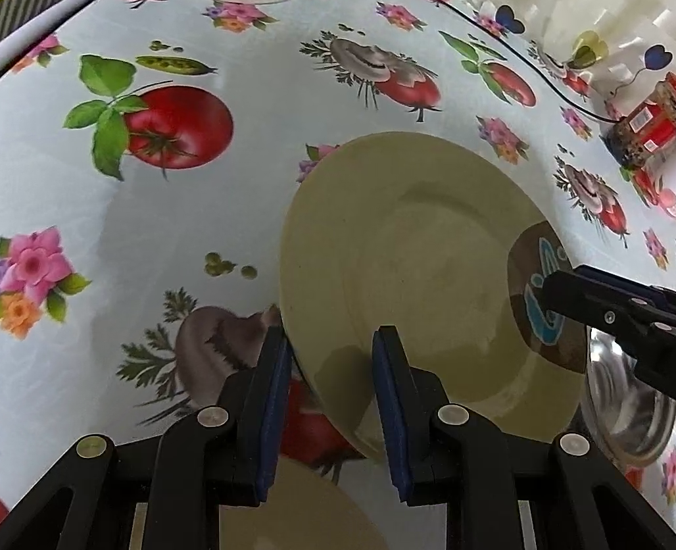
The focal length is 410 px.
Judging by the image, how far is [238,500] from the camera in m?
0.068

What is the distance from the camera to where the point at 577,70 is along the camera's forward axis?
45.5cm

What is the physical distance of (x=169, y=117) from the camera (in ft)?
0.686

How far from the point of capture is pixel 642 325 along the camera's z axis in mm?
109

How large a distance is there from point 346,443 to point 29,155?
0.223 meters

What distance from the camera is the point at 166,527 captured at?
51 millimetres

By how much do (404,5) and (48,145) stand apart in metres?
0.384

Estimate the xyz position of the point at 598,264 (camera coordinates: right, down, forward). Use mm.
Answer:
(222, -4, 294)

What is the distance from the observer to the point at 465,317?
0.159m

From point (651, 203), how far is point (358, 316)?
0.493 metres

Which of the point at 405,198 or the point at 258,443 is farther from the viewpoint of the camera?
the point at 405,198

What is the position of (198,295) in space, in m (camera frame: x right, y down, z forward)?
(-0.063, 0.010, 0.178)

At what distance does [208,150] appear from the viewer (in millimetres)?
210

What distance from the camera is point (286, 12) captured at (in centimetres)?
29.1

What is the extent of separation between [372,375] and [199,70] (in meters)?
0.224

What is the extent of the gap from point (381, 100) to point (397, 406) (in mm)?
248

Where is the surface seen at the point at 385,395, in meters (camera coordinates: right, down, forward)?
(0.012, 0.030, 0.096)

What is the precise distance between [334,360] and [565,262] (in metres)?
0.132

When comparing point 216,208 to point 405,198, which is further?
point 216,208

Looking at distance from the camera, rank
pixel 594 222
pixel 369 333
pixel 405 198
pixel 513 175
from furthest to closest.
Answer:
pixel 594 222, pixel 513 175, pixel 405 198, pixel 369 333

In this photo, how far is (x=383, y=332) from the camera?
0.379ft

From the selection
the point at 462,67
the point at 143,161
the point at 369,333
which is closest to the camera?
the point at 369,333

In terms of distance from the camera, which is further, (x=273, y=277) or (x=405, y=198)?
(x=273, y=277)
